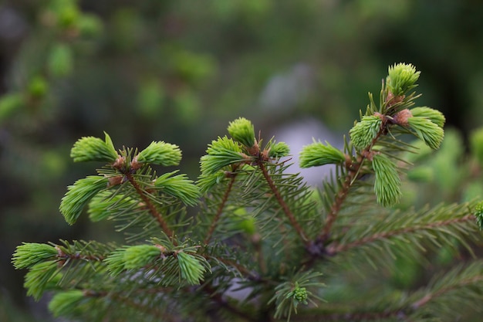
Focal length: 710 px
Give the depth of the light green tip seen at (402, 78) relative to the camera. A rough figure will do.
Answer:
38 centimetres
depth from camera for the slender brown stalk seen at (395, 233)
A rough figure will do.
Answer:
43 centimetres
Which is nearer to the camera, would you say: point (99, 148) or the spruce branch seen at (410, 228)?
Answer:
Point (99, 148)
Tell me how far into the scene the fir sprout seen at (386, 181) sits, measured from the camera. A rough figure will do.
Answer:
38 centimetres
